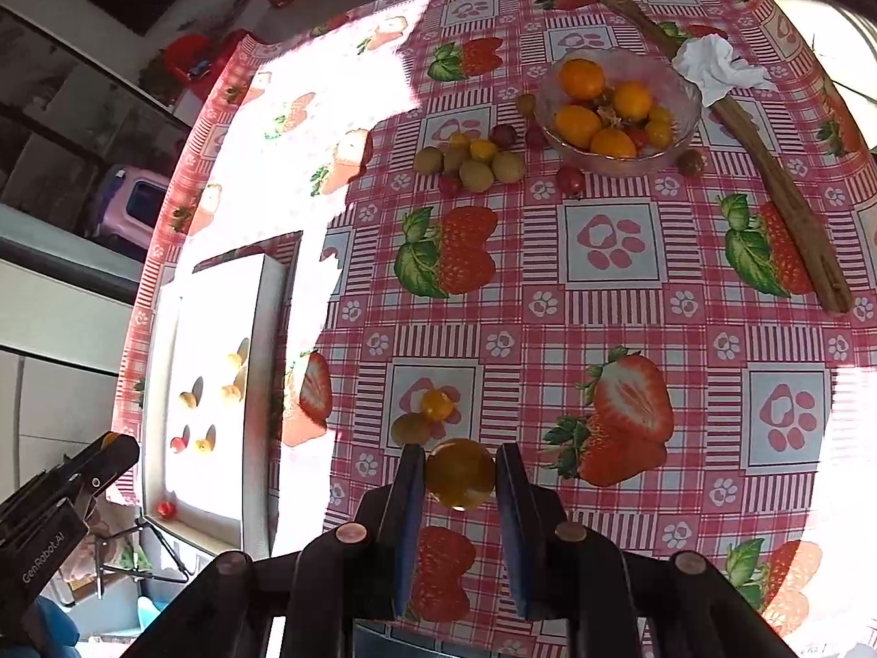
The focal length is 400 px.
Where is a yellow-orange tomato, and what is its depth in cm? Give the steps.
Location: (460, 474)
Edges: (456, 510), (463, 438)
Apparent size = sqrt((463 - 456)^2 + (510 - 438)^2) = 72 px
Physical size ≈ 2.3 cm
Distance = focal length * physical size / apparent size = 400 * 2.3 / 72 = 12.8 cm
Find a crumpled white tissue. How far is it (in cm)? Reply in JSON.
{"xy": [719, 66], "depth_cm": 21.3}
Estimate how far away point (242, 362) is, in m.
0.36
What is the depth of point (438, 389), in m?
0.28
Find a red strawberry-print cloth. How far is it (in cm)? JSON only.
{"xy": [605, 251], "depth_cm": 26.0}
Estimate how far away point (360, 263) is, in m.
0.33
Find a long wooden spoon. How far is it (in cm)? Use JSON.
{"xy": [774, 186], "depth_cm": 21.1}
